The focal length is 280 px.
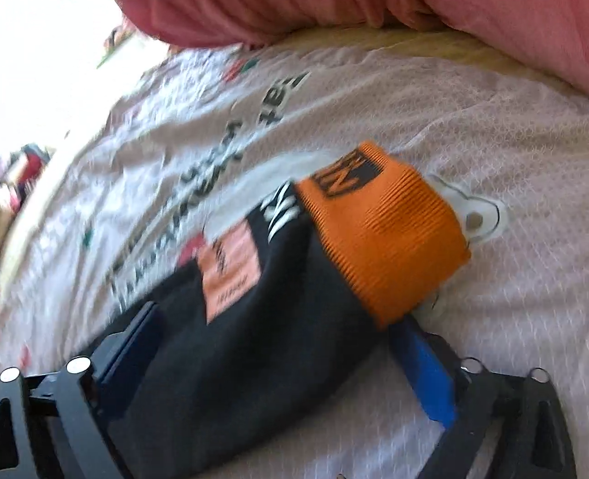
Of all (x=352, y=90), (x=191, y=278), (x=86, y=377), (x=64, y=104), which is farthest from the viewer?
(x=64, y=104)

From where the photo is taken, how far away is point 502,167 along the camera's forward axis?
11.0 cm

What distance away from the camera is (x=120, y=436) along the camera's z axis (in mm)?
120

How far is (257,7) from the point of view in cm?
24.1

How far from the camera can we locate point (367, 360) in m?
0.105

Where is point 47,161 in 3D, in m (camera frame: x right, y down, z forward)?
(-2.097, -0.652, 1.649)

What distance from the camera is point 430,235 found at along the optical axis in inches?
3.61

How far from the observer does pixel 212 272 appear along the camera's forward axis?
15.4 cm

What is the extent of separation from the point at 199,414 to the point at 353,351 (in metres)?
0.081

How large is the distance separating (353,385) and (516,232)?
9.5cm

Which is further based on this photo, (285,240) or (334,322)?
(285,240)

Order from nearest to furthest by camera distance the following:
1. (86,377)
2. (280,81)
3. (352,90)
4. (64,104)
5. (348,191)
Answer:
1. (86,377)
2. (348,191)
3. (352,90)
4. (280,81)
5. (64,104)

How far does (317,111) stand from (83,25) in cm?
309.8

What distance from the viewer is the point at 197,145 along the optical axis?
237 millimetres

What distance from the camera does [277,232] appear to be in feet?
0.427

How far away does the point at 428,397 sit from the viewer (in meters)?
0.074

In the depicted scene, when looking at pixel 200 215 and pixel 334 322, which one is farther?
pixel 200 215

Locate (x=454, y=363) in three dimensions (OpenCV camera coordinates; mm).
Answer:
(49, 38, 70)

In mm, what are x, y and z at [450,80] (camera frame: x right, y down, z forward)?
(110, -107, 150)

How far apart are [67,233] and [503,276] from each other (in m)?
0.516

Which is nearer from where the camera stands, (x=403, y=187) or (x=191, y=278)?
(x=403, y=187)

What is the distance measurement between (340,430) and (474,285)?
79mm

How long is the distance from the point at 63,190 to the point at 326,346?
0.650 metres
